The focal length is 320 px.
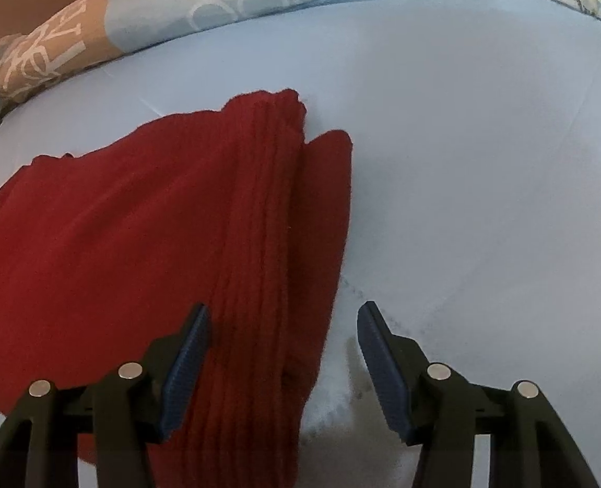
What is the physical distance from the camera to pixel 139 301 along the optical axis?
0.15 m

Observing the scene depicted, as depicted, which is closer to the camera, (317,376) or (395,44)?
(317,376)

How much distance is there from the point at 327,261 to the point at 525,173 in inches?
6.14

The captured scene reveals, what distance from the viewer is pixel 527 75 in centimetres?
24.3

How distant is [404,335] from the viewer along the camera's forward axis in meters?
0.14

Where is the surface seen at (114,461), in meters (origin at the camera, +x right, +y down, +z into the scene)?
(-0.036, 0.044, 0.045)

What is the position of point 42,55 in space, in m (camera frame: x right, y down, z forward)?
(-0.649, -0.473, 0.508)

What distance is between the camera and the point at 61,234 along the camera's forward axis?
7.39 inches

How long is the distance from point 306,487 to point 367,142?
215 millimetres

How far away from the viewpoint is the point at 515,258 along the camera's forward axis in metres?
0.15

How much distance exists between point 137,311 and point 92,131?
1.051ft

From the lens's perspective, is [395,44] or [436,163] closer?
[436,163]

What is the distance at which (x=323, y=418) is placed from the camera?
0.416 ft

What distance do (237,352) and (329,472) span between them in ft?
0.22

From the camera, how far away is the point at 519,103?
0.22 m

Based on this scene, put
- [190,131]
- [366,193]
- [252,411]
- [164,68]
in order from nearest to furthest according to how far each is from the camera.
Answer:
[252,411] → [366,193] → [190,131] → [164,68]

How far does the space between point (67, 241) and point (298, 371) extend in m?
0.18

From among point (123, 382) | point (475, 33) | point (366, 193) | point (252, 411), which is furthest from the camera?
point (475, 33)

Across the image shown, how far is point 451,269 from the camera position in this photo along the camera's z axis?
156 mm

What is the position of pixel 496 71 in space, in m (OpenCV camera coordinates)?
(0.208, -0.175, 0.253)

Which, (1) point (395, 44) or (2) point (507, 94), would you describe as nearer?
(2) point (507, 94)

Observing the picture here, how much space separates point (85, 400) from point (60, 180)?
26.3 cm

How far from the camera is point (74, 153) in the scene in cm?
31.5
